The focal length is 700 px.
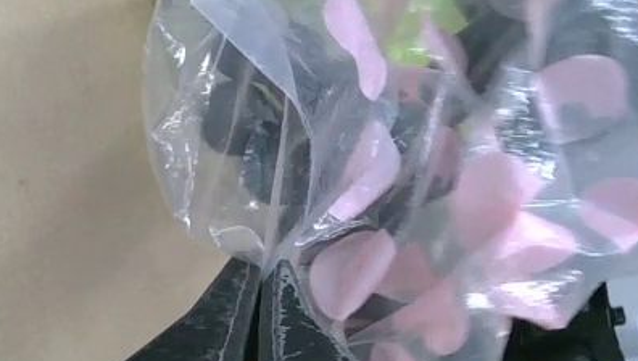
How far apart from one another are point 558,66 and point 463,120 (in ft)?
0.103

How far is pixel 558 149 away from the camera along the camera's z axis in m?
0.194

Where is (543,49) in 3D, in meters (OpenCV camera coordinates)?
(0.061, -0.036, 0.191)

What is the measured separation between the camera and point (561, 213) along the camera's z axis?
0.197 metres

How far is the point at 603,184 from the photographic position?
0.200 metres

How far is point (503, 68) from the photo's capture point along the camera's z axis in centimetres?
19.1

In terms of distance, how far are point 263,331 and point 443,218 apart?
0.091 m

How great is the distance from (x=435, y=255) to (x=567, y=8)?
7.7cm

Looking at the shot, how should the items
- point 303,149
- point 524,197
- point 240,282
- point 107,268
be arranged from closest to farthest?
point 240,282 < point 303,149 < point 524,197 < point 107,268

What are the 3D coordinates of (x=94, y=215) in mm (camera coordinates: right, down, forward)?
(-94, 14, 288)

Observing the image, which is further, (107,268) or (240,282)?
(107,268)

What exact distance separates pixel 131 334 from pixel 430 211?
16.5cm

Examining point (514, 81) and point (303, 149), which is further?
point (514, 81)

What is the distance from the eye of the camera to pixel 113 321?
0.286 meters

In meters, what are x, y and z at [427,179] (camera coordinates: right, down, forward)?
(0.028, 0.000, 0.182)

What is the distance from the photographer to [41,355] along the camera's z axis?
9.87 inches

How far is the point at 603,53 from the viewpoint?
0.629 feet

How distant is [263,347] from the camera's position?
0.097 m

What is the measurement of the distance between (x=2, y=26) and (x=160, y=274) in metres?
0.127

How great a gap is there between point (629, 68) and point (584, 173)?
0.103 ft

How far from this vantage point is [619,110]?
0.642ft

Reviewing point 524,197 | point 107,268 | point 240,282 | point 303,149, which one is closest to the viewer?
point 240,282

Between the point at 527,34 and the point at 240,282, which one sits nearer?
the point at 240,282
